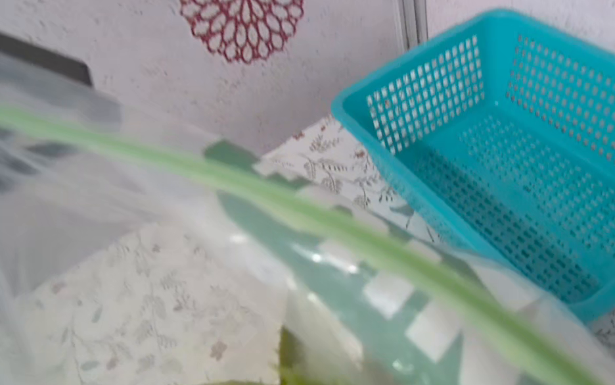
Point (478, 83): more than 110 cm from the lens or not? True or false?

False

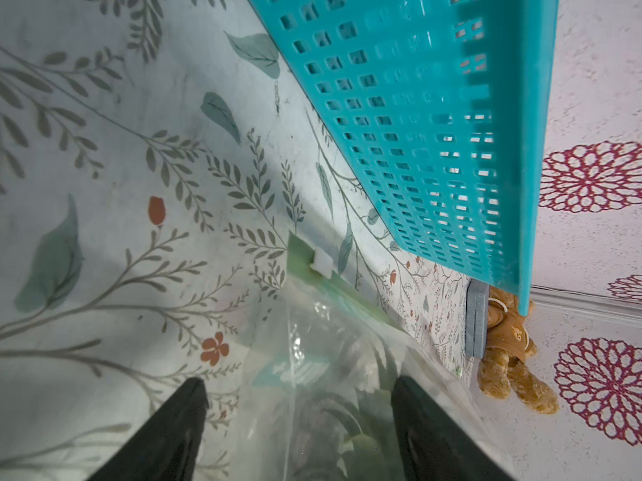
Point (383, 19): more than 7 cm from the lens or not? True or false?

True

